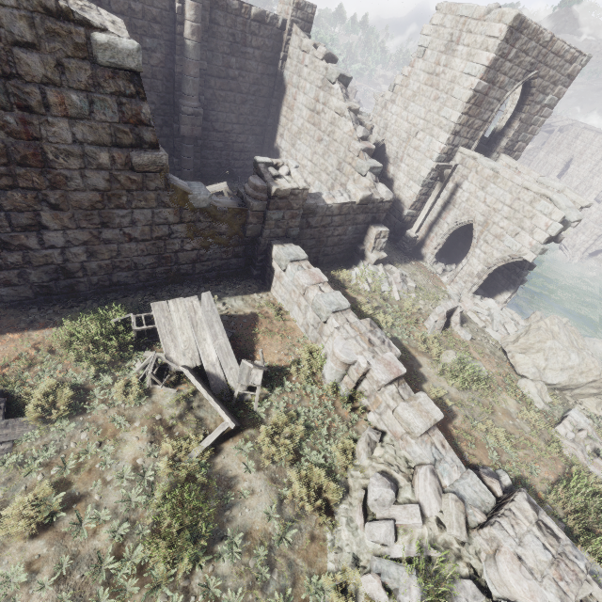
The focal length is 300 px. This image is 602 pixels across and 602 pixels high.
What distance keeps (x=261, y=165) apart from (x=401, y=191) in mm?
10060

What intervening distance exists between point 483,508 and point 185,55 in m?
18.2

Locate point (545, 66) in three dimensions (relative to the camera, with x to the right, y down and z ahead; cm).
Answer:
(1057, -1017, 1304)

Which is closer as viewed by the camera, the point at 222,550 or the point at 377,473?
the point at 222,550

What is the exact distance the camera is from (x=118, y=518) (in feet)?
15.9

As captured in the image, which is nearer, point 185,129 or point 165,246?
point 165,246

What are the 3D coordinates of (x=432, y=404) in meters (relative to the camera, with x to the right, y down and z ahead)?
(2.89, 2.29, 6.62)

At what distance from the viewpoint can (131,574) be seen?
439 centimetres

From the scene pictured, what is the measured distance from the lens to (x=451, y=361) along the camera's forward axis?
9523 millimetres

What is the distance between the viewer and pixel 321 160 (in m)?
14.2

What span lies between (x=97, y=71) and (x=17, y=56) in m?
1.09

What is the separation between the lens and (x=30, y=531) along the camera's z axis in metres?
4.45

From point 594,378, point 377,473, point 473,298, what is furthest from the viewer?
point 473,298

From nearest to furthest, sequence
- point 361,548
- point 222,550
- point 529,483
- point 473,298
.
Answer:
1. point 222,550
2. point 361,548
3. point 529,483
4. point 473,298

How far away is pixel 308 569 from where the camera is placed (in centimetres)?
491

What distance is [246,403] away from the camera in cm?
683

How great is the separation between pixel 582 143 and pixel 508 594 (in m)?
53.5

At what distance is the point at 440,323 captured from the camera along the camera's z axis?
422 inches

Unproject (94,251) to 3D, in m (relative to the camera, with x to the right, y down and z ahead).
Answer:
(-5.19, -1.24, 7.57)

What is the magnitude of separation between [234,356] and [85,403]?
123 inches

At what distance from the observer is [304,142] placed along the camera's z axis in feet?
49.1

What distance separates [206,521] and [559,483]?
823 cm
